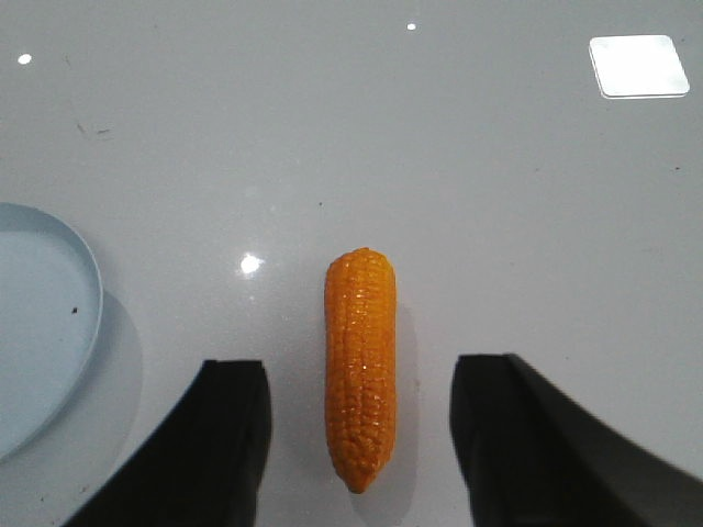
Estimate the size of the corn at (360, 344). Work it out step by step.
Physical size ~ 13.6 cm
Edges: (360, 248), (360, 492)
Size in pixels = 492 - 248 = 244 px
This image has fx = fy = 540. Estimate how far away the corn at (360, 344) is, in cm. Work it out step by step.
Depth = focal length * physical size / size in pixels = 540 * 13.6 / 244 = 30.1 cm
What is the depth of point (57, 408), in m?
0.327
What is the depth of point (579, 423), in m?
0.085
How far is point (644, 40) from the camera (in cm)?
47.1
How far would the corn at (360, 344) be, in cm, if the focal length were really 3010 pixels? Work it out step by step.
Depth = focal length * physical size / size in pixels = 3010 * 13.6 / 244 = 167.8 cm
